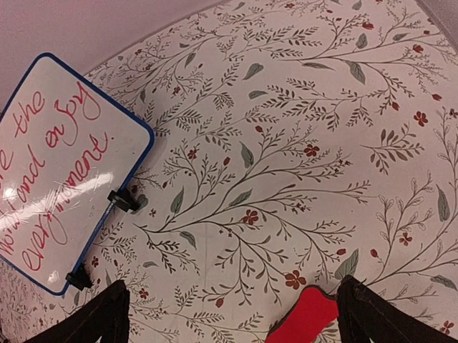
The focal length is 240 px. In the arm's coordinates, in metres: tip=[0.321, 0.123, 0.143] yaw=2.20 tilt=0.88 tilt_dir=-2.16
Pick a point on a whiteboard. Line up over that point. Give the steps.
Whiteboard: pixel (74, 146)
Going straight down, the gripper lands at: (288, 274)
Gap right in the image ≈ -0.230 m
Gap up in the image ≈ 0.141 m
Image right, in the arm's axes = (cos(yaw), sin(yaw)) = (cos(2.20), sin(2.20)) = (-0.589, 0.808)
Image up, in the arm's axes = (-sin(yaw), cos(yaw)) = (-0.808, -0.589)
Move = gap right × image right + gap up × image up = -0.230 × (-0.589, 0.808) + 0.141 × (-0.808, -0.589) = (0.022, -0.269) m
Target = tip + move = (0.321, 0.123) + (0.022, -0.269) = (0.343, -0.146) m
Length of the move = √(0.022² + (-0.269)²) = 0.270 m
Lined up before moving (within 0.02 m)? 0.270 ≥ 0.02, so no
